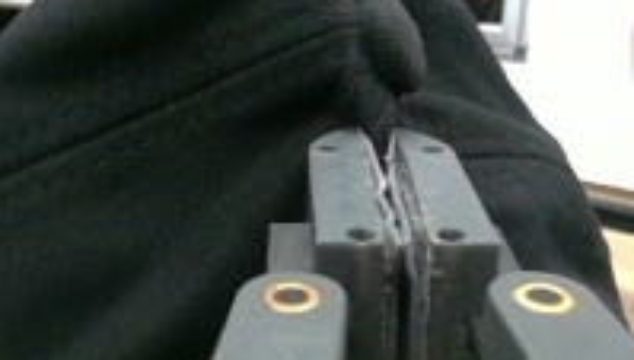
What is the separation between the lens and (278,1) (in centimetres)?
12.5

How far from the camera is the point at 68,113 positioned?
0.406ft

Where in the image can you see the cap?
[167,129]

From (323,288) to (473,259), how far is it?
0.02 metres

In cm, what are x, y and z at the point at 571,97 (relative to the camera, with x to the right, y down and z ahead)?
(71.4, -23.4, 193.3)

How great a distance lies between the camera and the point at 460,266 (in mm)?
80

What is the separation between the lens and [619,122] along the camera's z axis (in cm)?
177.6

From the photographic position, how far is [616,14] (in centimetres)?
183.0

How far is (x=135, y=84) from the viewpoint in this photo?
124 mm

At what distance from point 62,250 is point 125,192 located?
0.01 meters

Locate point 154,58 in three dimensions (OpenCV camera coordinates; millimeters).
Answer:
(-30, -22, 125)

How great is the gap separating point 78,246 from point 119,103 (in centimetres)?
2.6

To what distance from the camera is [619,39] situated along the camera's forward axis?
1837mm

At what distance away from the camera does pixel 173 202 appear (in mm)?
126

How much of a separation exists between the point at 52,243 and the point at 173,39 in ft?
0.14
